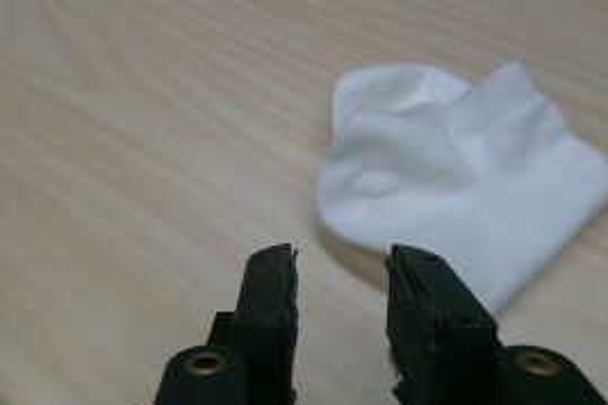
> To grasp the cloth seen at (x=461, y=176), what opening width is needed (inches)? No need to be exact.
4in
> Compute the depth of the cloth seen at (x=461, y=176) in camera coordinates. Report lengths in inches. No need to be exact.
7in
